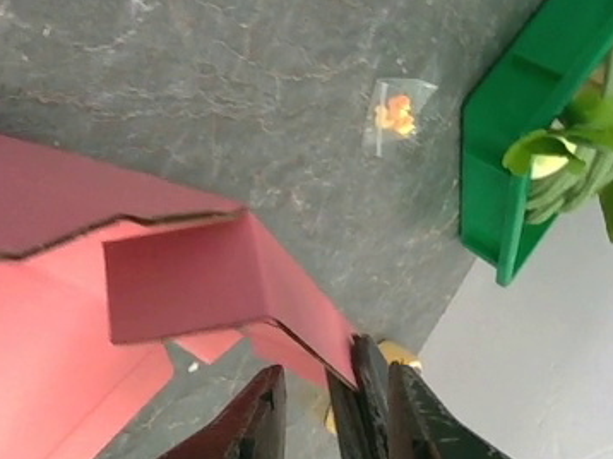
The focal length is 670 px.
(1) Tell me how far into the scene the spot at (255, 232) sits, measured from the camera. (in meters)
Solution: I'd say 0.128 meters.
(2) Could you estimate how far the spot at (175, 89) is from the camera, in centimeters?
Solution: Its depth is about 24.0 centimeters.
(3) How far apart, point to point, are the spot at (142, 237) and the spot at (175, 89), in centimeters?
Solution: Approximately 12.1 centimeters.
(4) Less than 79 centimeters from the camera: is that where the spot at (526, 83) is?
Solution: yes
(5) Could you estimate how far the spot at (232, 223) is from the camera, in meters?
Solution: It's roughly 0.128 meters from the lens.
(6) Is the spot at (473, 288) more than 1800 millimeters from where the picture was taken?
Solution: no
